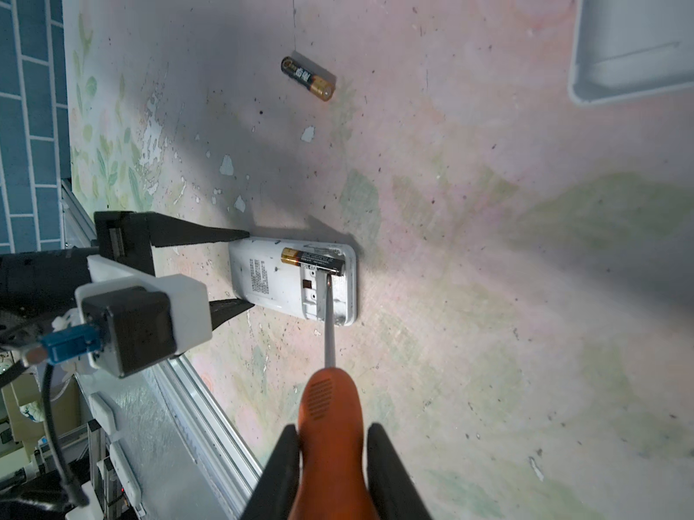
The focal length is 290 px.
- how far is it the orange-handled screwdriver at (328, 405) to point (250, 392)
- Approx. 0.247m
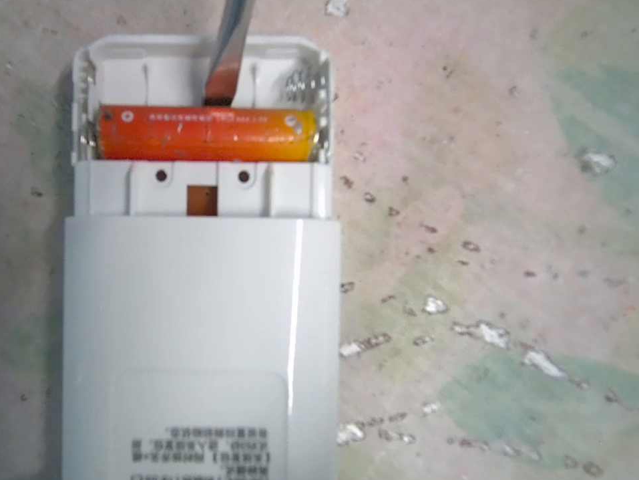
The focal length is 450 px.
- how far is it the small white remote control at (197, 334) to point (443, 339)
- Approx. 0.055m
